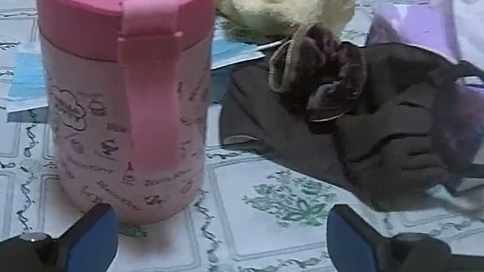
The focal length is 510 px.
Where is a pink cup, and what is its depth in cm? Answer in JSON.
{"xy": [123, 76], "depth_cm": 19.5}
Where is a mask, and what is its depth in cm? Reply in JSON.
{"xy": [374, 123], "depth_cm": 28.1}
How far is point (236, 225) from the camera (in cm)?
26.8
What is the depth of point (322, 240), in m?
0.262
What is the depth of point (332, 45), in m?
0.321
